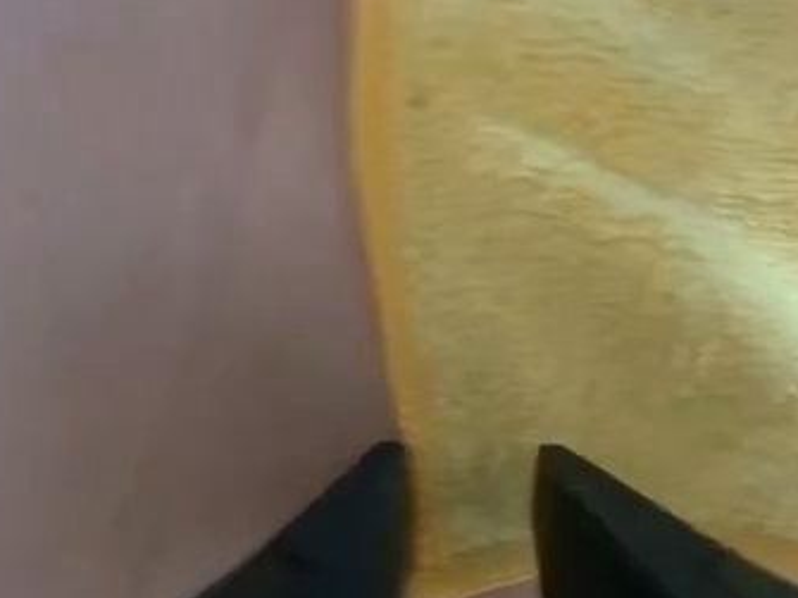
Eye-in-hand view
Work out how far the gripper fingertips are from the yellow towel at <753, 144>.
7.2cm
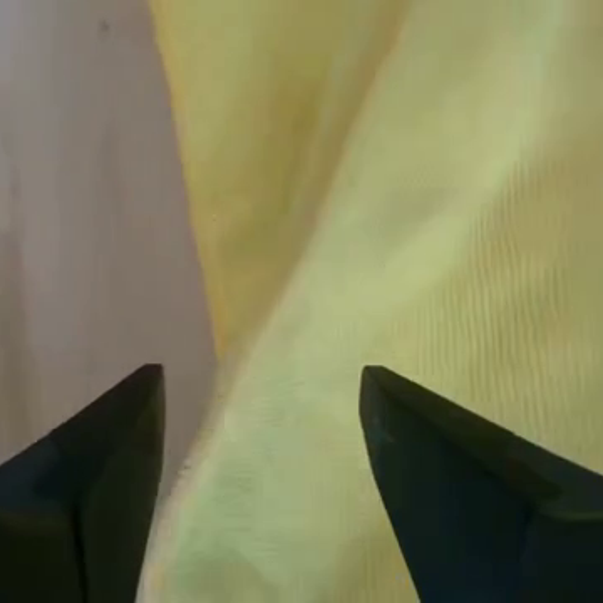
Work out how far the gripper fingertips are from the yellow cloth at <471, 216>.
9.0cm
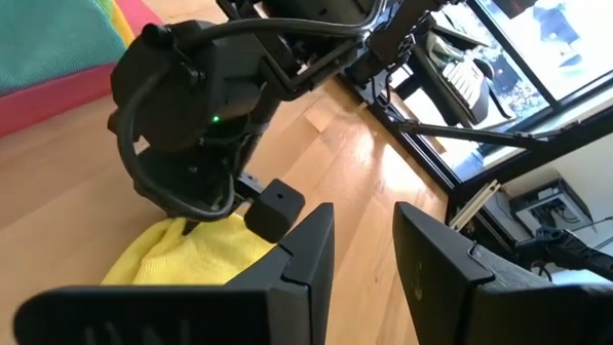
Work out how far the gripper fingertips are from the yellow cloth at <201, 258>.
29.1cm
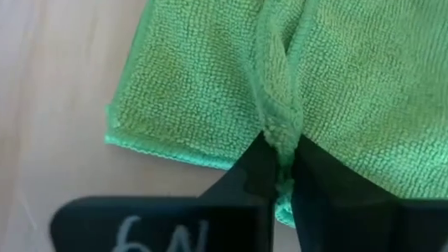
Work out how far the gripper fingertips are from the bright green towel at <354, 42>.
6.0cm
